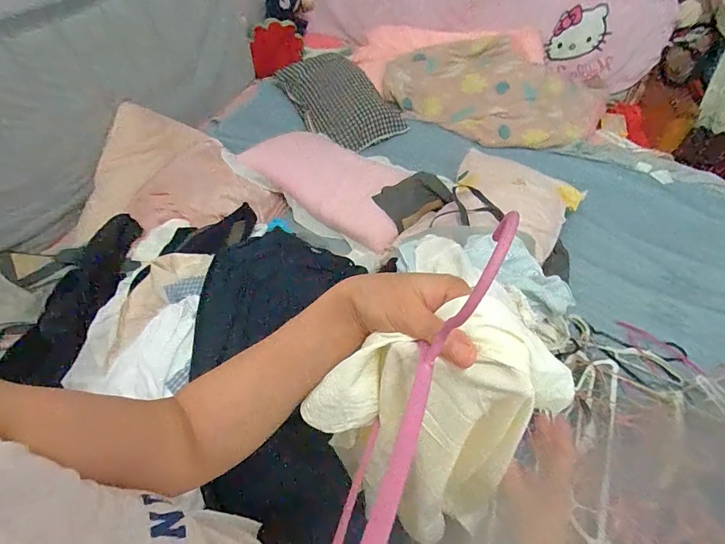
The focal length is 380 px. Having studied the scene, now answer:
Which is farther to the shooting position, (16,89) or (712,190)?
(712,190)

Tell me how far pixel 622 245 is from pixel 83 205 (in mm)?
1807

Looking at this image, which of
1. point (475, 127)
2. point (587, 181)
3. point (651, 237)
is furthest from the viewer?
point (475, 127)

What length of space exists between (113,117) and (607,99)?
2.133 metres

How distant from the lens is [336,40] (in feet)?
7.839

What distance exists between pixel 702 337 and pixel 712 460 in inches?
14.45

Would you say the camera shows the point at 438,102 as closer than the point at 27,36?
No

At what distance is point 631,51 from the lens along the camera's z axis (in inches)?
70.16

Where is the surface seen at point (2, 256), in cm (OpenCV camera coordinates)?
(-99.1, -4.3, 105.1)

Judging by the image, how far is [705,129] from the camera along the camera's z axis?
1494 mm

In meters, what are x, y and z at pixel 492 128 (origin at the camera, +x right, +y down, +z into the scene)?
(0.556, -0.611, 1.629)

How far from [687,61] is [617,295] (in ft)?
4.342

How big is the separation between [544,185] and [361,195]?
0.625 metres

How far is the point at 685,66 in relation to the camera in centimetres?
168.5

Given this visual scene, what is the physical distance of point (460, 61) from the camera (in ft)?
5.933

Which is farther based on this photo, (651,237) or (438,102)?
(438,102)

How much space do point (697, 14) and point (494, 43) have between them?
0.826 meters

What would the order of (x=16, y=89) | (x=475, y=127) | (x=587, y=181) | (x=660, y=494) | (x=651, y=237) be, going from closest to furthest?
(x=660, y=494) < (x=16, y=89) < (x=651, y=237) < (x=587, y=181) < (x=475, y=127)

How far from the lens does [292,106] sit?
1739 mm

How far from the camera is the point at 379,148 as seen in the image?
171.2 centimetres

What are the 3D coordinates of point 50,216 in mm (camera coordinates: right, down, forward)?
(-987, -175, 1206)

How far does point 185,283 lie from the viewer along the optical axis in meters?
0.799

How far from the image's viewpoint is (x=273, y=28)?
198.0 cm
